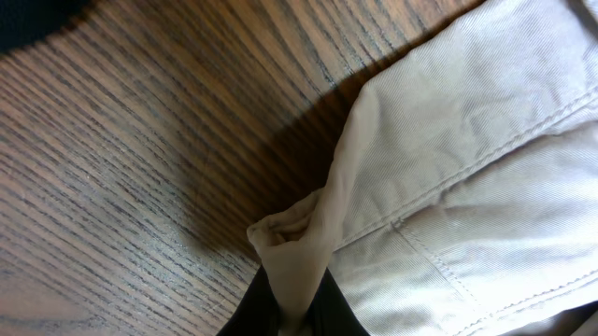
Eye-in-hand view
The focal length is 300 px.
From the lens, point (170, 314) is about 10.1 centimetres away.
From the lens, point (337, 148) is about 8.8 centimetres away.
From the lens, point (97, 159) is about 8.2 centimetres away.
